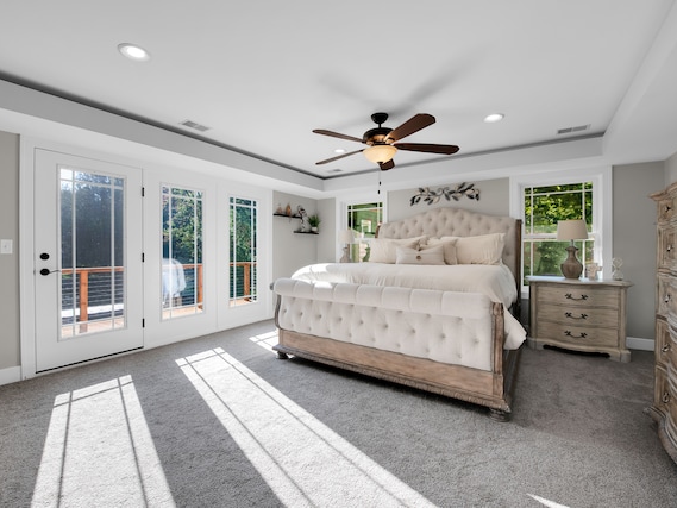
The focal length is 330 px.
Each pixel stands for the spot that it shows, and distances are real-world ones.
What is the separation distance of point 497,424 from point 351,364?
1172mm

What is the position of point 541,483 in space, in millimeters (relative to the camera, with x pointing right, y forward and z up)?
(981, 1608, -1112)

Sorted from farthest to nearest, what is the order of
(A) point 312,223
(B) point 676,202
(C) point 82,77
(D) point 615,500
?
(A) point 312,223, (C) point 82,77, (B) point 676,202, (D) point 615,500

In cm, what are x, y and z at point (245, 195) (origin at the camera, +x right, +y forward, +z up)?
(-143, 494, 89)

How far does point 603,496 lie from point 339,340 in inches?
74.1

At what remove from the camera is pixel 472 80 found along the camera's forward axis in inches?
98.1

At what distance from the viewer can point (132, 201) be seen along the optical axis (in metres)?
3.58

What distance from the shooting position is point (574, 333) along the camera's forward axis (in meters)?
3.65

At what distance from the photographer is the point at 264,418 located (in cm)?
219

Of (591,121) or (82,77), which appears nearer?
(82,77)

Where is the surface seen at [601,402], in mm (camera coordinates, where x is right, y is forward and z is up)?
(1943, 2476, -1103)

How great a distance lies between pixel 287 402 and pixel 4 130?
3.30 m

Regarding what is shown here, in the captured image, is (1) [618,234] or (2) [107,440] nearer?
(2) [107,440]

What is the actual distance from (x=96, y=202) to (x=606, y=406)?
4828 millimetres

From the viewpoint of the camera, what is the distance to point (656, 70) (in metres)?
2.00

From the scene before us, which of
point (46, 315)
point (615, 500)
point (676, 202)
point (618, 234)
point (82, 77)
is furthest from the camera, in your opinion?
point (618, 234)

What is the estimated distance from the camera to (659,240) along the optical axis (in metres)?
2.11

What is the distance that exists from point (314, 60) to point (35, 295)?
3186 mm

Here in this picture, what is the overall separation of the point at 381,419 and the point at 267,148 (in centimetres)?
329

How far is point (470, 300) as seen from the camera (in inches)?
90.3

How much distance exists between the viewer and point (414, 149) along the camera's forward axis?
3035 millimetres

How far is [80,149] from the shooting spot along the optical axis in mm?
3160
